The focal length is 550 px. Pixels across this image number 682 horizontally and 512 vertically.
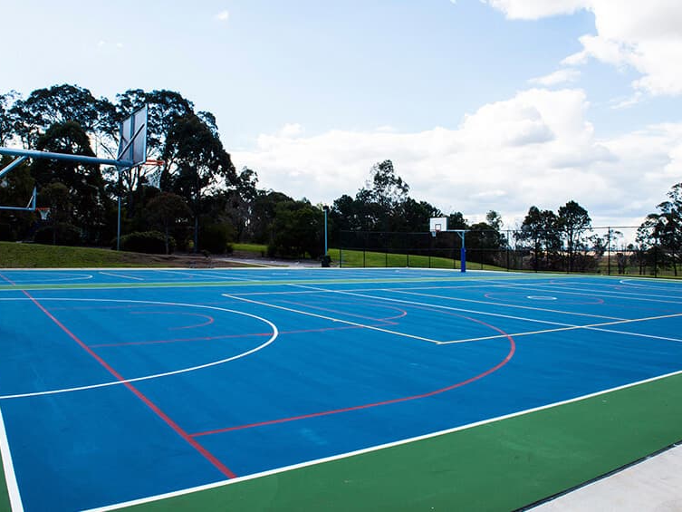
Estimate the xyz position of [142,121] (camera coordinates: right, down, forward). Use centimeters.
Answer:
(-474, -320, 1297)

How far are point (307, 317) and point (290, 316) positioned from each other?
404 millimetres

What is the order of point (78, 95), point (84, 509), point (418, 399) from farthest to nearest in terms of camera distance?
point (78, 95) → point (418, 399) → point (84, 509)

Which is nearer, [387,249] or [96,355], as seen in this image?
[96,355]

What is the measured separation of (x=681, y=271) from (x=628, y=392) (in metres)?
32.3

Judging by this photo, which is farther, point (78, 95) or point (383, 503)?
point (78, 95)

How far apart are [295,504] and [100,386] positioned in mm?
3689

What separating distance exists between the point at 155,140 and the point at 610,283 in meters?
49.7

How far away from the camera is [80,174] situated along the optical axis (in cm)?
5273

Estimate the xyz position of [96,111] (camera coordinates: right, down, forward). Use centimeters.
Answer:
(-2717, -1599, 6031)

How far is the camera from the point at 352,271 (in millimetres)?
35509

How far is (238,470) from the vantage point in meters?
3.93

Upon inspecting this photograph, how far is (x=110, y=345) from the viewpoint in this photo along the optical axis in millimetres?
8545

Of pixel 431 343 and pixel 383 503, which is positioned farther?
pixel 431 343

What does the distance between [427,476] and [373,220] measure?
6604 centimetres

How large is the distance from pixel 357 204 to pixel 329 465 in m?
67.9

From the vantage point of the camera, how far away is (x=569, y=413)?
17.8 ft

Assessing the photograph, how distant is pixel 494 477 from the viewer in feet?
12.7

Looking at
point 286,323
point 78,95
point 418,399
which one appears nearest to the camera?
point 418,399

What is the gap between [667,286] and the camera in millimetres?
24481

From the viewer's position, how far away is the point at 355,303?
15.7m

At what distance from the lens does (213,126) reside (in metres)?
62.4

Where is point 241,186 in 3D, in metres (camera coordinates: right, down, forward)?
(-11.42, -7.98, 62.33)
